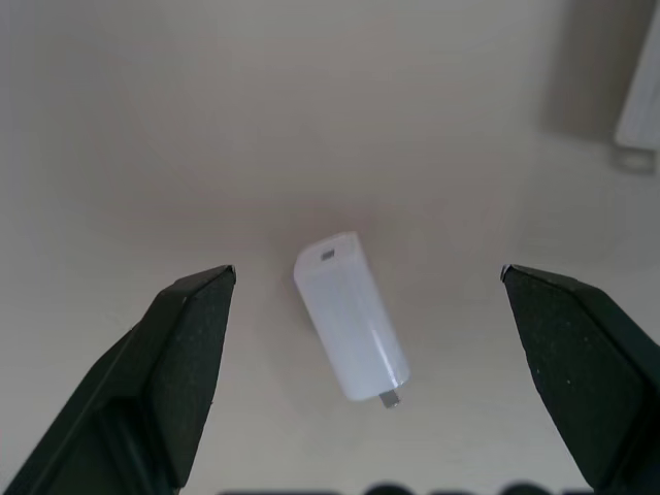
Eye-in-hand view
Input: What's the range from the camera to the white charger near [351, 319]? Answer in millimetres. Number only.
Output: 121
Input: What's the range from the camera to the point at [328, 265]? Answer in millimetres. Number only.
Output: 119
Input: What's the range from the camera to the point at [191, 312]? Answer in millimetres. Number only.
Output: 73
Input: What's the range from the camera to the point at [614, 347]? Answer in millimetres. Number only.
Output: 64
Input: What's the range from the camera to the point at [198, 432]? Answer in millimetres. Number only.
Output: 75
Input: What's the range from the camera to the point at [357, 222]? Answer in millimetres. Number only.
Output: 135
